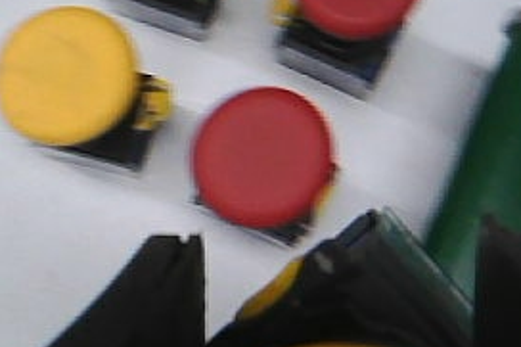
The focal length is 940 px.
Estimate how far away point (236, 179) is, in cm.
24.2
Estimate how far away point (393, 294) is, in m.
0.11
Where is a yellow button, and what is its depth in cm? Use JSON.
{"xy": [69, 66], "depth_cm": 24.8}
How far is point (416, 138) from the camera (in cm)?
32.5
